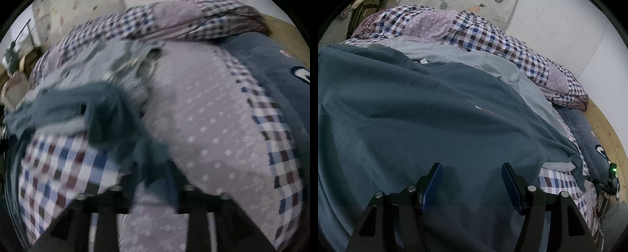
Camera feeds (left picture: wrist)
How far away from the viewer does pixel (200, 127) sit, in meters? 0.191
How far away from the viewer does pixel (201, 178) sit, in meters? 0.144
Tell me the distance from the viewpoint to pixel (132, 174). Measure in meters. 0.097
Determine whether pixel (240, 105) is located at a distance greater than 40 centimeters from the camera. nope
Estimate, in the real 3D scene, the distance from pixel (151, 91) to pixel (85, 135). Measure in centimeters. 17.1
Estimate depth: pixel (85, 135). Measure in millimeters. 215
